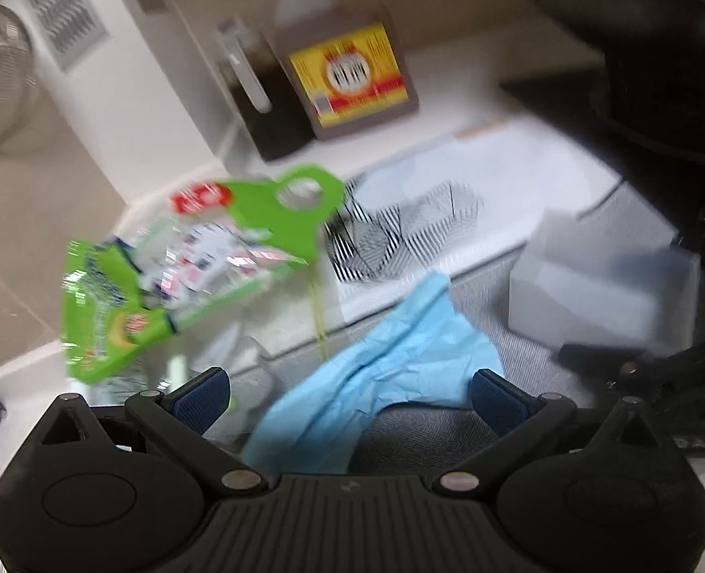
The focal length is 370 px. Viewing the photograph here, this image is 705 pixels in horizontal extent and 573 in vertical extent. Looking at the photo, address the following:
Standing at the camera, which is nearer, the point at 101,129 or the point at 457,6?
the point at 101,129

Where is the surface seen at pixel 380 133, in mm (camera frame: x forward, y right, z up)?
(424, 34, 184)

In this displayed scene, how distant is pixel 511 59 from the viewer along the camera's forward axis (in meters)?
0.45

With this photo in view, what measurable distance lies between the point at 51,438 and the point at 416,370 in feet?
0.49

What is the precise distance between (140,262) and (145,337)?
0.171ft

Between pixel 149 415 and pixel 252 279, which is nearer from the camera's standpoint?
pixel 149 415

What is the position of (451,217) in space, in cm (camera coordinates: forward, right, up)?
(25.7, 7.1, 4.9)

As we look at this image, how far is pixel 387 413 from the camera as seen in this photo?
186 mm

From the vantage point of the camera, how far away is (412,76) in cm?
47.3

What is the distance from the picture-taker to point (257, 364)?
0.747 ft

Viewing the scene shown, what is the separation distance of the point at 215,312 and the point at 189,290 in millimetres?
30

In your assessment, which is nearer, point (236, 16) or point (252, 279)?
point (252, 279)

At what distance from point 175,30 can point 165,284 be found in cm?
37.8

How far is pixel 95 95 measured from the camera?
31.7cm

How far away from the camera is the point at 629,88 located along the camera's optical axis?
232 millimetres

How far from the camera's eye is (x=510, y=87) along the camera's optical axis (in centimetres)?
39.9

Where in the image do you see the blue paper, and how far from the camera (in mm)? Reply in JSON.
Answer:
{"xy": [388, 373], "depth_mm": 172}

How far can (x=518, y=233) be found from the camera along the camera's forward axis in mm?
226
